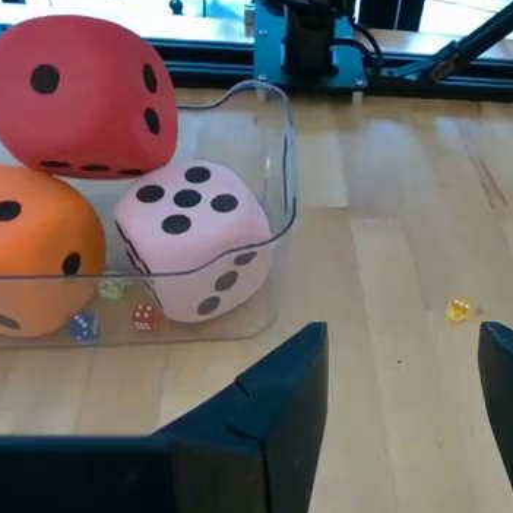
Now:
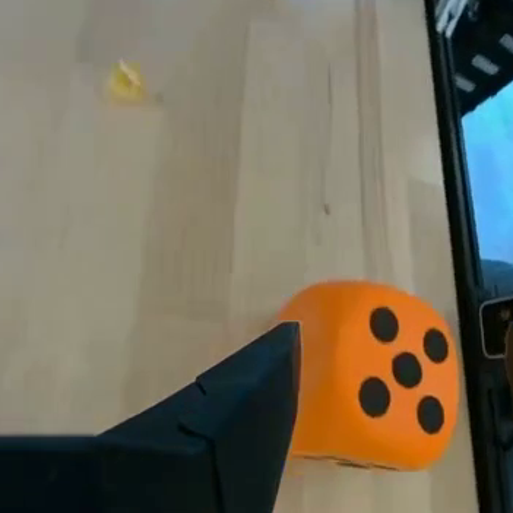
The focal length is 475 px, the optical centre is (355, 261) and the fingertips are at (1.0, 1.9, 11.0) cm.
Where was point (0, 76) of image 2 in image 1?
[397, 337]
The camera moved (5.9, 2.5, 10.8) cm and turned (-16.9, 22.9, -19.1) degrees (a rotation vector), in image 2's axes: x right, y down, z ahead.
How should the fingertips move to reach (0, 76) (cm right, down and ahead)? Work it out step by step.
Match in image 1: (397, 337)
Lens distortion: small
Without the rotation = (397, 337) rotated by (16.9, -22.9, 19.1) degrees = (200, 174)
Disparity in x = 200 − 0 = 200 px
Pixels from centre = 200 − 355 = -155 px
Depth = (focal length × move right − pixels from centre × move ahead) ÷ disparity = (475 × 5.9 − (-155) × 10.8) ÷ 200 = (2802.5 − (-1674)) ÷ 200 = 4476.5 ÷ 200 = 22.4 cm
Right of the camera ≈ -17.0 cm
Down from the camera ≈ -8.8 cm
From the fingertips = (right, down, depth) − fingertips = (-17.0, -8.8, 22.4) − (1.0, 1.9, 11.0) = (-18.0, -10.7, 11.4) cm
Between the fingers? no
